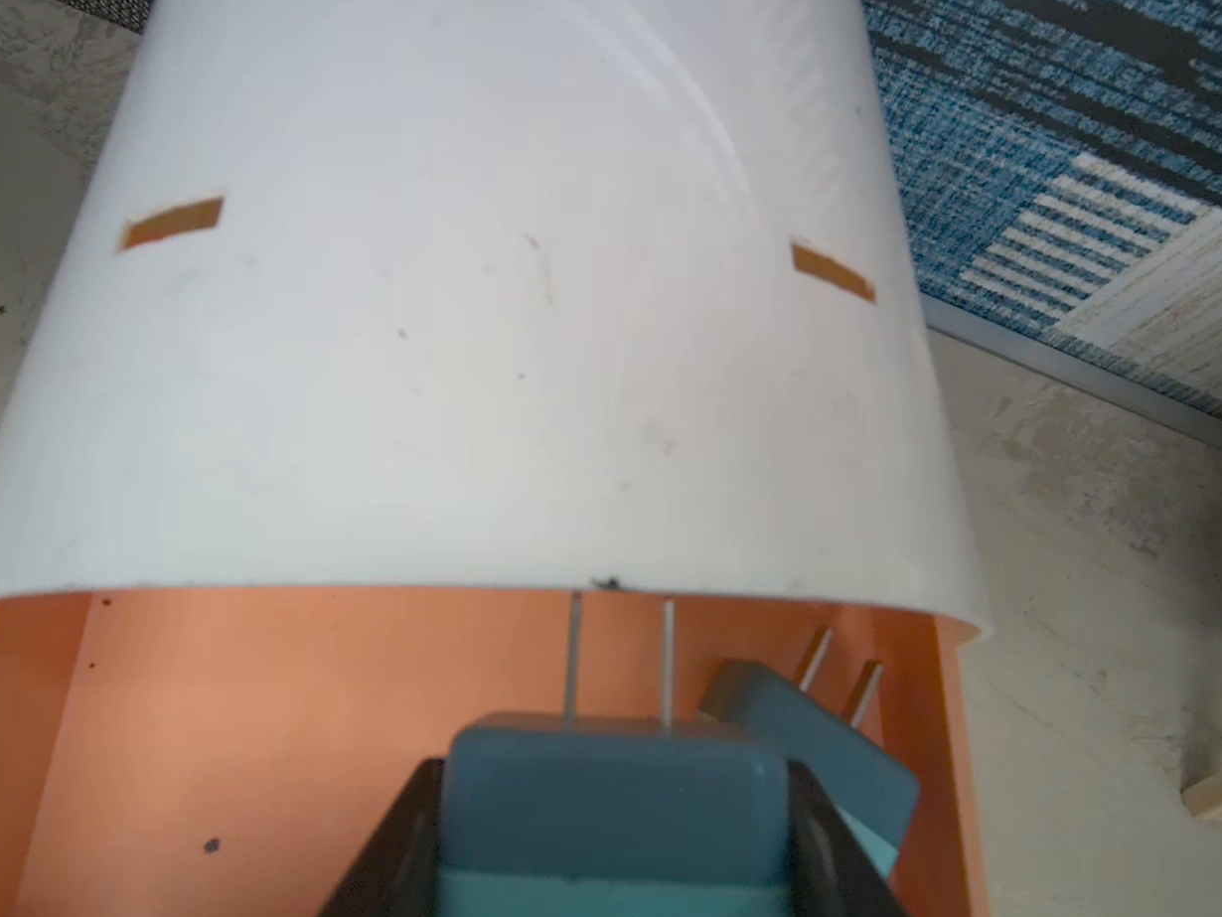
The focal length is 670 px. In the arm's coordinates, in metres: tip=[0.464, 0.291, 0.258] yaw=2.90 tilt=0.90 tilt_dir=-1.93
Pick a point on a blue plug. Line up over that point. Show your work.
Blue plug: pixel (604, 863)
Where the gripper would land: (617, 805)
Gap right in the image ~ -0.003 m
Gap up in the image ~ -0.005 m
Image right, in the arm's axes = (cos(yaw), sin(yaw)) = (cos(2.90), sin(2.90)) = (-0.971, 0.239)
Image up, in the arm's axes = (-sin(yaw), cos(yaw)) = (-0.239, -0.971)
Move = gap right * image right + gap up * image up = -0.003 * (-0.971, 0.239) + (-0.005) * (-0.239, -0.971) = (0.004, 0.004) m
Goal = tip + move = (0.464, 0.291) + (0.004, 0.004) = (0.468, 0.295) m
Distance to move = sqrt(0.004**2 + 0.004**2) = 0.006 m
Lined up before the move (within 0.02 m)? 0.006 < 0.02, so yes
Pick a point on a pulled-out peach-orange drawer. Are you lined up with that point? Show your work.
Pulled-out peach-orange drawer: pixel (247, 740)
Where the gripper would land: (617, 805)
Gap right in the image ~ -0.073 m
Gap up in the image ~ 0.008 m
Image right, in the arm's axes = (cos(yaw), sin(yaw)) = (cos(2.90), sin(2.90)) = (-0.971, 0.239)
Image up, in the arm's axes = (-sin(yaw), cos(yaw)) = (-0.239, -0.971)
Move = gap right * image right + gap up * image up = -0.073 * (-0.971, 0.239) + 0.008 * (-0.239, -0.971) = (0.069, -0.025) m
Goal = tip + move = (0.464, 0.291) + (0.069, -0.025) = (0.533, 0.266) m
Distance to move = sqrt(0.069**2 + (-0.025)**2) = 0.073 m
Lined up (within 0.02 m)? 0.073 >= 0.02, so no
